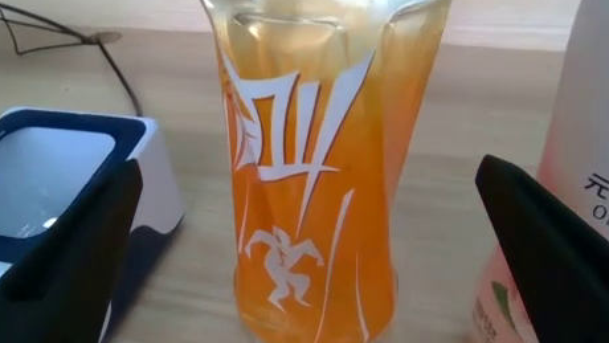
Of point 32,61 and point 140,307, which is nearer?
point 140,307

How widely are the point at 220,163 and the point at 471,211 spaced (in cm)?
16.8

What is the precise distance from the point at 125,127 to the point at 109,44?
0.344m

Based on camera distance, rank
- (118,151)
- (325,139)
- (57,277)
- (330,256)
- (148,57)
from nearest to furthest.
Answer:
(57,277) < (325,139) < (330,256) < (118,151) < (148,57)

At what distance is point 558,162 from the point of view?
0.389 ft

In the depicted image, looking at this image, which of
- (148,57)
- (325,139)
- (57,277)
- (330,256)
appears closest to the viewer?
(57,277)

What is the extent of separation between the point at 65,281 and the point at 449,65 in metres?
0.408

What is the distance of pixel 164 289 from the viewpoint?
0.718ft

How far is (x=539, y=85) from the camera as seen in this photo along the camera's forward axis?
1.265 feet

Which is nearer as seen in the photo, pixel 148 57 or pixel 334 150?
pixel 334 150

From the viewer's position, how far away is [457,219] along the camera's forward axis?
0.846ft

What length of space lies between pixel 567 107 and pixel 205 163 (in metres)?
0.237

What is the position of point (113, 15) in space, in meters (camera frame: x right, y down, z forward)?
(-0.247, -0.201, 0.546)

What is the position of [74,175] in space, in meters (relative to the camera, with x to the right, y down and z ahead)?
(-0.106, 0.002, 0.192)

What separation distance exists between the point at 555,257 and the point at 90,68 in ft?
1.541

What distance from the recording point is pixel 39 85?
0.419 metres

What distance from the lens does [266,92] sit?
0.340 feet

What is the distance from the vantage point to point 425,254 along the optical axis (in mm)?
237

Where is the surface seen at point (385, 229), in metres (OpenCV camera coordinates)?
(0.026, 0.019, 0.143)

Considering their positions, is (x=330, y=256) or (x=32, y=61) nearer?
(x=330, y=256)

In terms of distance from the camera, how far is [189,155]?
31.4cm

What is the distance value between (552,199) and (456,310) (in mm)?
123

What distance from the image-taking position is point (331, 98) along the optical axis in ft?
0.337
